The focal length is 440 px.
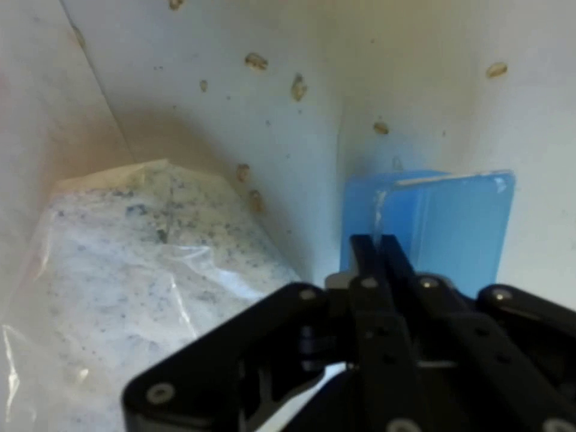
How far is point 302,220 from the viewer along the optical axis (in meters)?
0.214

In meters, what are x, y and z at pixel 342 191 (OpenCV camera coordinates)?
(0.026, -0.012, 0.210)

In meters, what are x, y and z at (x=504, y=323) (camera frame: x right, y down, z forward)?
(0.056, 0.028, 0.114)

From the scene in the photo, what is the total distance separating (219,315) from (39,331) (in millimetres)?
95

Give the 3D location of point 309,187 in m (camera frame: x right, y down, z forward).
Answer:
(0.010, -0.013, 0.208)

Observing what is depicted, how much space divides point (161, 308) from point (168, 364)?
0.335ft

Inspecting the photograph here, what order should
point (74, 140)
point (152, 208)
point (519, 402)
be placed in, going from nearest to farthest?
1. point (519, 402)
2. point (152, 208)
3. point (74, 140)

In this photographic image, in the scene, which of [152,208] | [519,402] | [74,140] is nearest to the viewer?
[519,402]

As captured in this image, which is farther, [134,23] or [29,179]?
[29,179]

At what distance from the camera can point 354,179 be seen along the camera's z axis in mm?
203

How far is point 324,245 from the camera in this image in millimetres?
221

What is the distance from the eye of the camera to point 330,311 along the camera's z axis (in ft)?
0.400

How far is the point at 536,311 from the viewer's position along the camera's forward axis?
0.112 metres

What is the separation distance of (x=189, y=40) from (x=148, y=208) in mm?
71

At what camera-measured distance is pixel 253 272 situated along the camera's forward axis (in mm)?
193

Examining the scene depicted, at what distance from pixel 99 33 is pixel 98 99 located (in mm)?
26

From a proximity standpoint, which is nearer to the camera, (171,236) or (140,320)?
(171,236)

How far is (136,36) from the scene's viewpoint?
0.178 m

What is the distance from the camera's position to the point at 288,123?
0.196m

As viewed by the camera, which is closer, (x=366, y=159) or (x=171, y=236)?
(x=171, y=236)

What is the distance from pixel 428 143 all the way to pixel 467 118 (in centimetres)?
2.0

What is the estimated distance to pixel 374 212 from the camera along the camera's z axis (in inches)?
6.66
